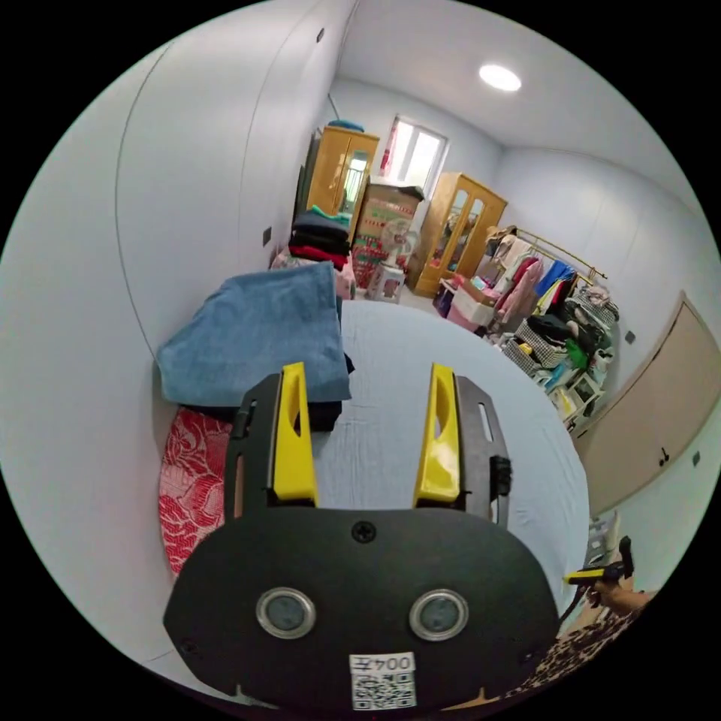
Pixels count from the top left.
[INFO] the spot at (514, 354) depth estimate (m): 1.6
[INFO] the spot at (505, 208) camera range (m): 2.5
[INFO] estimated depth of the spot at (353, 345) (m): 0.7
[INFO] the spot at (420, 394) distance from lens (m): 0.6
